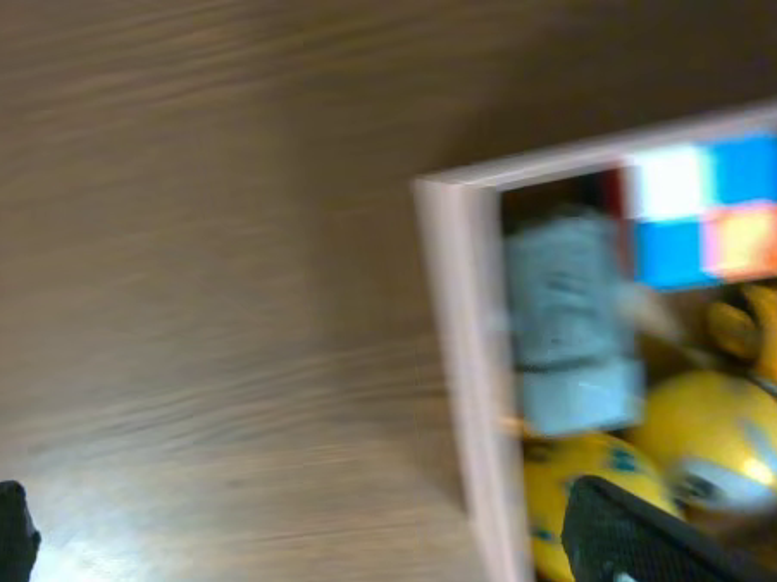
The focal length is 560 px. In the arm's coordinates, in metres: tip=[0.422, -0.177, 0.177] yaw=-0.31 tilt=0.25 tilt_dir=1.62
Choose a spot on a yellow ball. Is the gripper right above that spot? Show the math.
Yellow ball: at (719, 436)
Where the gripper would land: (338, 299)
Gap right in the image: about 0.154 m
Gap up in the image: about -0.042 m
Image right, in the arm's axes = (cos(yaw), sin(yaw)) = (cos(-0.31), sin(-0.31)) = (0.952, -0.305)
Image up, in the arm's axes = (-sin(yaw), cos(yaw)) = (0.305, 0.952)
Move = gap right * image right + gap up * image up = 0.154 * (0.952, -0.305) + (-0.042) * (0.305, 0.952) = (0.134, -0.087) m
New position = tip + move = (0.422, -0.177) + (0.134, -0.087) = (0.556, -0.264) m
Distance to move = sqrt(0.134^2 + (-0.087)^2) = 0.160 m
Lined up (within 0.02 m)? 0.160 >= 0.02, so no
